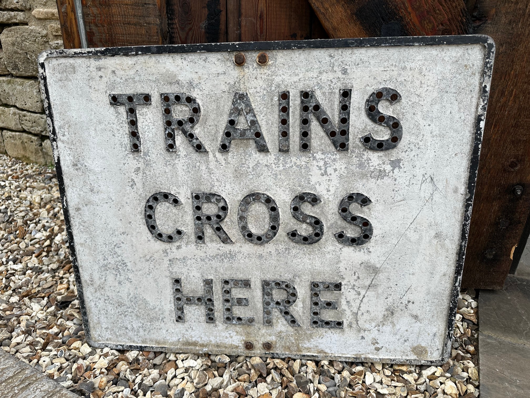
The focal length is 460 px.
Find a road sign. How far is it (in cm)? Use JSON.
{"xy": [271, 191], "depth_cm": 75.4}
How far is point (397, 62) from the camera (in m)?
0.684
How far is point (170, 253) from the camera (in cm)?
80.6
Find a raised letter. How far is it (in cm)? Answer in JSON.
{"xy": [382, 120], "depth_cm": 72.2}
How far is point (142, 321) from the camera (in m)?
0.844
